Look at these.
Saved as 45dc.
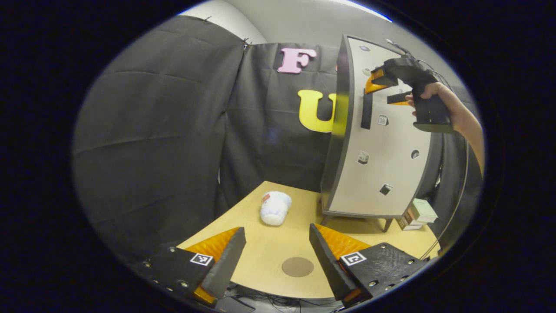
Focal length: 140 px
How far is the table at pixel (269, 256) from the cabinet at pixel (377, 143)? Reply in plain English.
The actual distance between the table at pixel (269, 256) and the cabinet at pixel (377, 143) is close to 20.4 inches.
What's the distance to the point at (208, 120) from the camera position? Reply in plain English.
The point at (208, 120) appears at a camera distance of 29.4 inches.
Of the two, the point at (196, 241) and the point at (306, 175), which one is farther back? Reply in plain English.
For the point at (196, 241) versus the point at (306, 175), the deeper object is the point at (306, 175).
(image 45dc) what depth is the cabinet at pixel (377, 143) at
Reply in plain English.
The camera sees the cabinet at pixel (377, 143) at a depth of 13.2 inches.
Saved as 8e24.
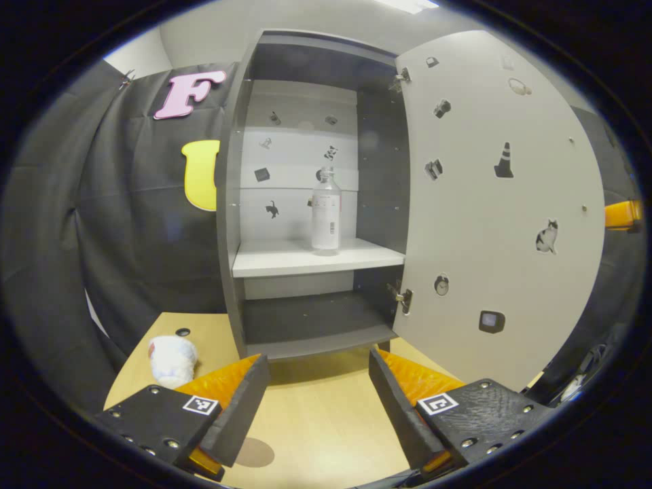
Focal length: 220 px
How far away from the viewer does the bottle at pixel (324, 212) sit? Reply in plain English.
From the look of it, the bottle at pixel (324, 212) is 16.8 inches from the camera.
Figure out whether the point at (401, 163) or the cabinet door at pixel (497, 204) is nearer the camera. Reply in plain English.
The cabinet door at pixel (497, 204) and the point at (401, 163) differ in depth, and the closer of them is the cabinet door at pixel (497, 204).
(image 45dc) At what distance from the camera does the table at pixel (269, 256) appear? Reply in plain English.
From the look of it, the table at pixel (269, 256) is 13.2 inches from the camera.
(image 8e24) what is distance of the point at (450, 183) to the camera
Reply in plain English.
Measured from the camera, the point at (450, 183) is 11.8 inches away.
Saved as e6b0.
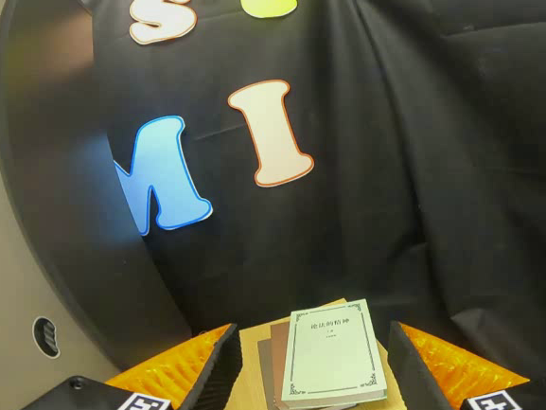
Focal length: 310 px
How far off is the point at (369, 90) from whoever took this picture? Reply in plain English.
In camera coordinates, the point at (369, 90) has a depth of 28.2 inches.
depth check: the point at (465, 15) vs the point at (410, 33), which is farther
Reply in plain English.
When the point at (465, 15) and the point at (410, 33) are compared by camera distance, the farther is the point at (410, 33).
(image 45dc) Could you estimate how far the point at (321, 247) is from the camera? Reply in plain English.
The distance from the camera to the point at (321, 247) comes out to 3.8 inches.
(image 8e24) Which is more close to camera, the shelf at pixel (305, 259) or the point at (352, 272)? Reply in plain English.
Of the shelf at pixel (305, 259) and the point at (352, 272), the shallower in depth is the shelf at pixel (305, 259).
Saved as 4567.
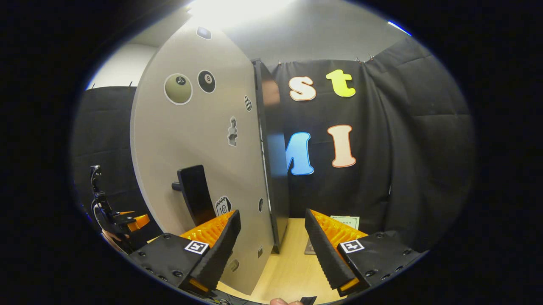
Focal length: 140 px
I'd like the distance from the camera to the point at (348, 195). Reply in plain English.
The point at (348, 195) sits 30.7 inches from the camera.
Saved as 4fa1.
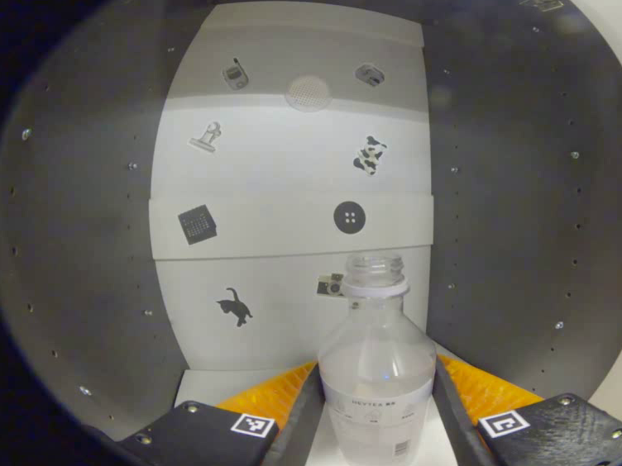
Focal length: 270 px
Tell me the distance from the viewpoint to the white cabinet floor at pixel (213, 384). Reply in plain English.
The white cabinet floor at pixel (213, 384) sits 10.2 inches from the camera.
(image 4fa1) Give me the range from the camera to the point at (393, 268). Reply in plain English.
From the lens, the point at (393, 268) is about 4.2 inches away.
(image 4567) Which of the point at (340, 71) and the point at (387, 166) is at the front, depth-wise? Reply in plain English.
Weighing the point at (340, 71) against the point at (387, 166) for camera distance, the nearer is the point at (387, 166).
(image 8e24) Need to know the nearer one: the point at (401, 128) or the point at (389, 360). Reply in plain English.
The nearer to the camera, of the point at (401, 128) and the point at (389, 360), is the point at (389, 360).
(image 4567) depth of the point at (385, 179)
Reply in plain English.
Relative to the camera, the point at (385, 179) sits at a depth of 25.0 inches.
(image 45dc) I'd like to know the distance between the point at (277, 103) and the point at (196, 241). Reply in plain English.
As the crow flies, the point at (277, 103) to the point at (196, 241) is 36.7 inches.
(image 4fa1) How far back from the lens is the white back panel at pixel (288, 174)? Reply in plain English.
From the look of it, the white back panel at pixel (288, 174) is 11.5 inches from the camera.
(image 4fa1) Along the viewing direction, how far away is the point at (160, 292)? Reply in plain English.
The point at (160, 292) appears at a camera distance of 10.7 inches.
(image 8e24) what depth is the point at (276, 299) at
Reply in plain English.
The z-distance from the camera to the point at (276, 299) is 23.6 inches.
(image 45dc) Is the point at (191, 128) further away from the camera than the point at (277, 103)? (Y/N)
N
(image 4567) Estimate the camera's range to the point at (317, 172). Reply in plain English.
The point at (317, 172) sits 33.2 inches from the camera.
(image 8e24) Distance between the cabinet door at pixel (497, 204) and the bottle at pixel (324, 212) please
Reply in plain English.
A straight line from the cabinet door at pixel (497, 204) to the bottle at pixel (324, 212) would be 12.3 inches long.
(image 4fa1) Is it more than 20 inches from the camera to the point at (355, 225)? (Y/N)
N
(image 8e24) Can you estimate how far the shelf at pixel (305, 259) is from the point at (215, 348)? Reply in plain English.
The estimated distance from the shelf at pixel (305, 259) to the point at (215, 348) is 17.3 inches.
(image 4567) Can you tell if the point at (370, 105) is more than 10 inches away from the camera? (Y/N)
Y
